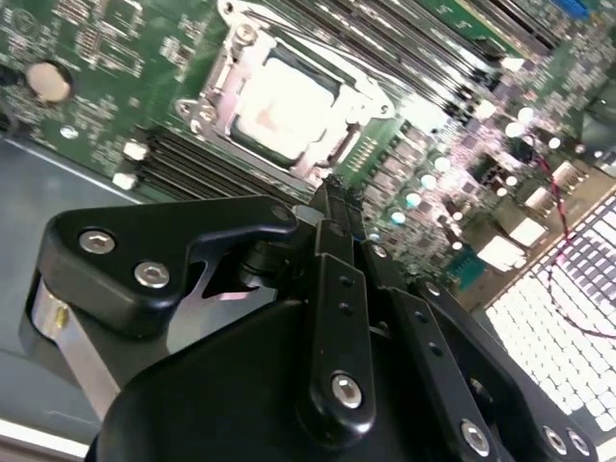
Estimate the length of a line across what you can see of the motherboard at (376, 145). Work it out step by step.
Actual size ≈ 30.9 cm
Edges: (41, 145), (586, 145)
Size in pixels = 586 − 41 = 545 px
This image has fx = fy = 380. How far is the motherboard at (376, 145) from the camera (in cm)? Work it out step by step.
Distance = focal length × actual size / size in pixels = 380 × 30.9 / 545 = 21.5 cm
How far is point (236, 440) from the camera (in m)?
0.055
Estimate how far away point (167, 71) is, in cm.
20.0
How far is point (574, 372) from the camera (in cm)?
17.2
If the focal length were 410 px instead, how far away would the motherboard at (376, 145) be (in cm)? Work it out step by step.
Distance = focal length × actual size / size in pixels = 410 × 30.9 / 545 = 23.2 cm
